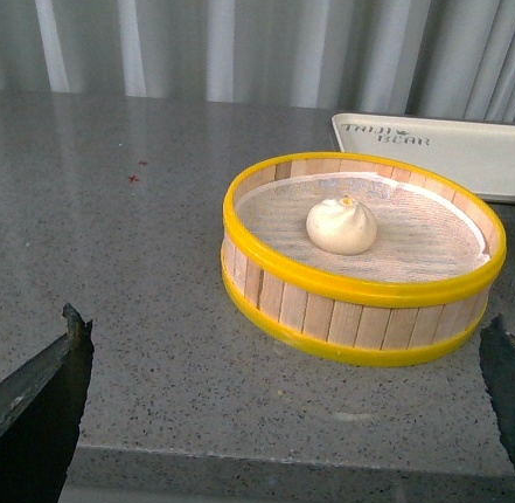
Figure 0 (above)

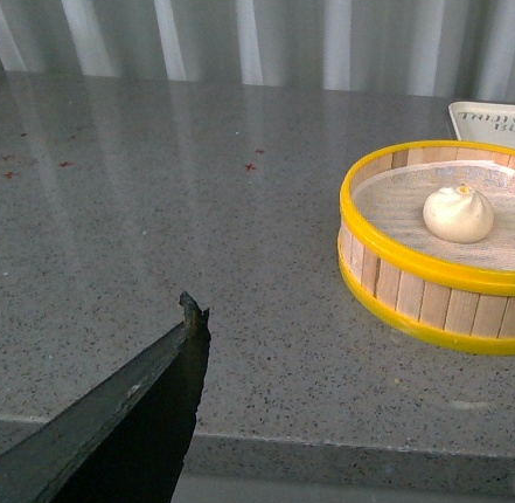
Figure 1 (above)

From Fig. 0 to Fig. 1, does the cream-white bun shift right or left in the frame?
right

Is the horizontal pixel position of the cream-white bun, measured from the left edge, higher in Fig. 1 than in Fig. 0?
yes

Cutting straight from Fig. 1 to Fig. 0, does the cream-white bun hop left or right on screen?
left

